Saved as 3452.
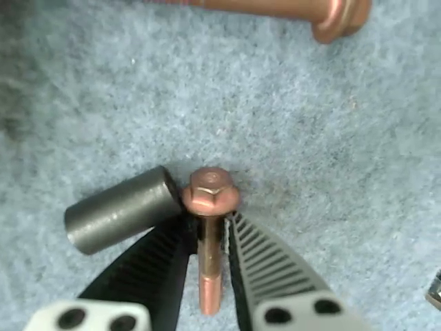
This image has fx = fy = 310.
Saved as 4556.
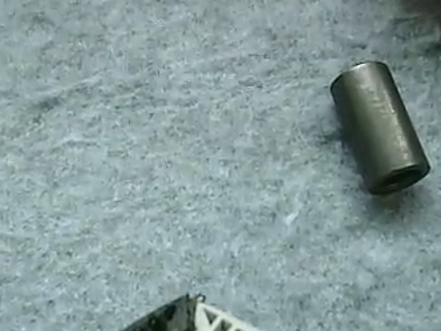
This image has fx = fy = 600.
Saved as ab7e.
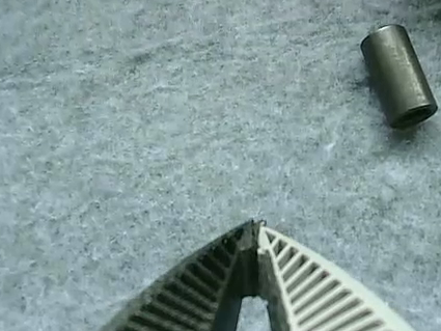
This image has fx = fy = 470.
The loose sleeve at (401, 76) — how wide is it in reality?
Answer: 18 millimetres
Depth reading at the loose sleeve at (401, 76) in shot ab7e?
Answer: 164 millimetres
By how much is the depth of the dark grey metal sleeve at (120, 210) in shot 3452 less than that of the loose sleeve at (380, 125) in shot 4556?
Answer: 67 millimetres
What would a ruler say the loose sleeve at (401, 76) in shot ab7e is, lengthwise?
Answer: 37 millimetres
